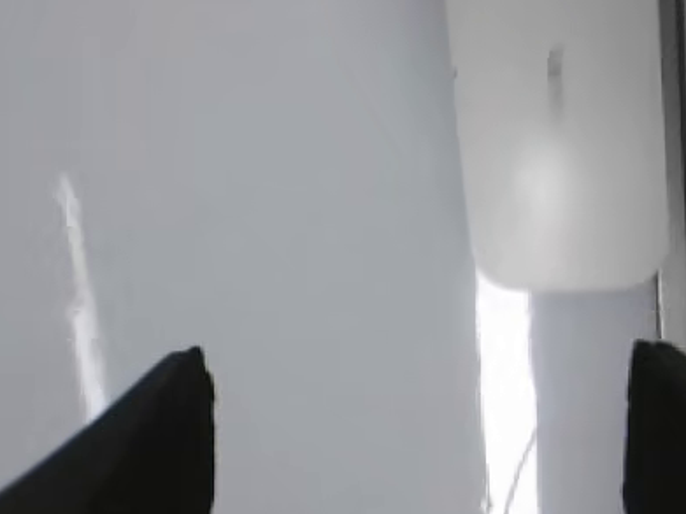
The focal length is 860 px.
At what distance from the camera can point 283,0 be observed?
0.304 metres

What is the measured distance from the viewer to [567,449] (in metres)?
0.313

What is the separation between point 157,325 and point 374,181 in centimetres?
10.5

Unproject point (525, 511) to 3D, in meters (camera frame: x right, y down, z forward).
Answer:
(0.068, 0.095, 0.323)

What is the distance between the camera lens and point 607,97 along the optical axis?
0.259 m

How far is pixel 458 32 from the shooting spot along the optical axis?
267 millimetres

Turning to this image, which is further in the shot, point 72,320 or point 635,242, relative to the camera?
point 72,320

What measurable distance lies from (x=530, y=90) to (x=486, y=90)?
14 millimetres

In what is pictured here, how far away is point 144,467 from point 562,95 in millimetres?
201

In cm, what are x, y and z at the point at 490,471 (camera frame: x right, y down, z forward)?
(5.5, 8.0, 32.2)

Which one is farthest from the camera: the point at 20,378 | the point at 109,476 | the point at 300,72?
the point at 20,378

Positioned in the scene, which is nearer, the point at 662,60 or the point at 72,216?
the point at 662,60

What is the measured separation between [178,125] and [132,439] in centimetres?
24.3

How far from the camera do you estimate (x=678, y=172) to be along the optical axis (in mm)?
283

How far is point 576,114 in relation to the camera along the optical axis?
0.262 metres

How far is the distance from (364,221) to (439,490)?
107 millimetres

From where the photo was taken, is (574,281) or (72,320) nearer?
(574,281)

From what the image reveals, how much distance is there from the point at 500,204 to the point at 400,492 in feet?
0.417

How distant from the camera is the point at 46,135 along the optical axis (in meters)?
0.340

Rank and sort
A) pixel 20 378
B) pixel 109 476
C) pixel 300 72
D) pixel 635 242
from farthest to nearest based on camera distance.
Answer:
1. pixel 20 378
2. pixel 300 72
3. pixel 635 242
4. pixel 109 476

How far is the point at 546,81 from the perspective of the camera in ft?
0.859

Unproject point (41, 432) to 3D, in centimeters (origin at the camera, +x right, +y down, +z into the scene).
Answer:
(-12.2, 7.1, 37.1)

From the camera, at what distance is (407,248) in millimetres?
312
